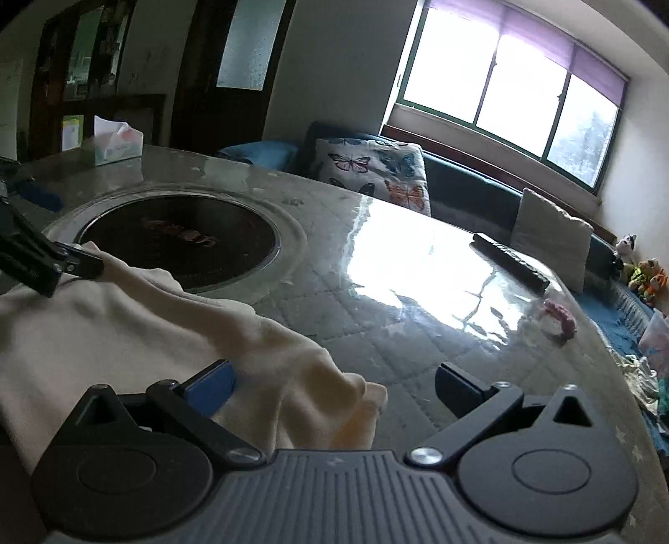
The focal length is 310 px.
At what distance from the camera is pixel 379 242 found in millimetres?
401

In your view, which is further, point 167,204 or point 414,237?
point 414,237

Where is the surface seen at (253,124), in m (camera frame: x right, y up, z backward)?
(-0.606, 1.226, -2.022)

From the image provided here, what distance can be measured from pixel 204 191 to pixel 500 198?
1750 mm

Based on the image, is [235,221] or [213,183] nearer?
[235,221]

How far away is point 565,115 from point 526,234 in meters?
1.513

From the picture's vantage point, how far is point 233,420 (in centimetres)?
12.4

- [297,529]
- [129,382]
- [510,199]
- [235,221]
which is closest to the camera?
[297,529]

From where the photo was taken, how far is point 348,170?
146.6 cm

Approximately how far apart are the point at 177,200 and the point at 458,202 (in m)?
1.683

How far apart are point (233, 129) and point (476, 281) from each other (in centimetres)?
231.5

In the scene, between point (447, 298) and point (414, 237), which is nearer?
point (447, 298)

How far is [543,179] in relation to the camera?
6.818ft

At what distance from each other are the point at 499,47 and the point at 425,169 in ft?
5.218

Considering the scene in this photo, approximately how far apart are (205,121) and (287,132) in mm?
850

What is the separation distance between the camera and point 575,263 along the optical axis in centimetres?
148.8

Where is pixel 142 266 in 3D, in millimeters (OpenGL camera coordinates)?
(-173, 21, -241)

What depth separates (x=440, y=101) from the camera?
2148 millimetres

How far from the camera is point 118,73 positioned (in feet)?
5.847

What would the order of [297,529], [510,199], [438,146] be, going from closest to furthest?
1. [297,529]
2. [510,199]
3. [438,146]

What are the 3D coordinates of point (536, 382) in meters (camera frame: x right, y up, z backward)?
(0.185, -0.085, -0.233)

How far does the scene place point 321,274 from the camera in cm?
29.8

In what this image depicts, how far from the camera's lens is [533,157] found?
2.121m
